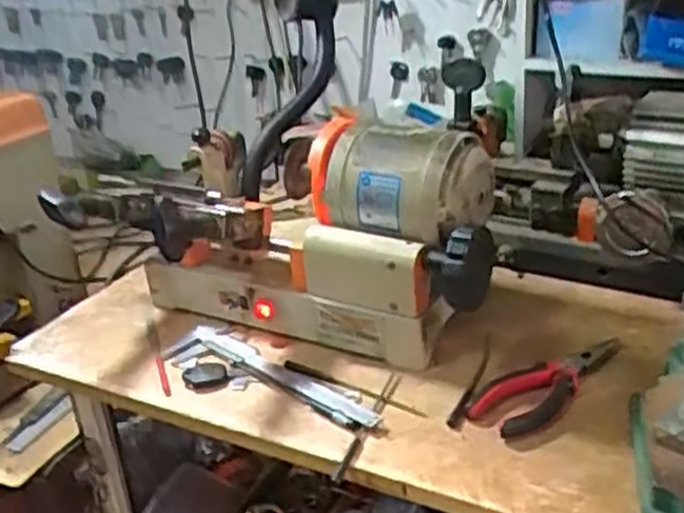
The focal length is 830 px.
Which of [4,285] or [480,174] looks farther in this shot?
[4,285]

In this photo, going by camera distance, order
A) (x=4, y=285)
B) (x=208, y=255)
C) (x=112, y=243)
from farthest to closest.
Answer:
(x=112, y=243)
(x=4, y=285)
(x=208, y=255)

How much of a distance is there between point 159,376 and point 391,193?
0.246m

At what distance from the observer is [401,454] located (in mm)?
604

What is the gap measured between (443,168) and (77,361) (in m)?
0.359

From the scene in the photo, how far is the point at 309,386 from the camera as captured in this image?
675 millimetres

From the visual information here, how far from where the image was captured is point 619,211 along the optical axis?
734 mm

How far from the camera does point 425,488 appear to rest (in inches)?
22.60

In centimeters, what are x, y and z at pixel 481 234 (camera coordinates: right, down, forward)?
(10.5, -1.7, 62.4)

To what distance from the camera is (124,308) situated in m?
0.809

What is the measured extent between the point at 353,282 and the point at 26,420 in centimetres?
40.6

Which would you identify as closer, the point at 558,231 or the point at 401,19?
the point at 558,231

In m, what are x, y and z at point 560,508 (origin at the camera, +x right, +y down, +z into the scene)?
(0.141, 0.162, 0.531)

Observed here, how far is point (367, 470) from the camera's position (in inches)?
23.23

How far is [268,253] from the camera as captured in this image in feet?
2.483

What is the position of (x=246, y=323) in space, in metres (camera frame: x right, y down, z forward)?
(-0.088, 0.062, 0.768)

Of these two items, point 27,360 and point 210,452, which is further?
point 210,452

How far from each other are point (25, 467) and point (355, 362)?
0.350 meters

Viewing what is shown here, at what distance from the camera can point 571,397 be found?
0.643m

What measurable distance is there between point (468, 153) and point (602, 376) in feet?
0.698

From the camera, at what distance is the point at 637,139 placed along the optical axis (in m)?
0.757

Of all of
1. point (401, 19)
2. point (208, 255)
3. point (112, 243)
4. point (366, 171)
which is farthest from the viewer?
point (401, 19)

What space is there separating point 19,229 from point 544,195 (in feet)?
1.828
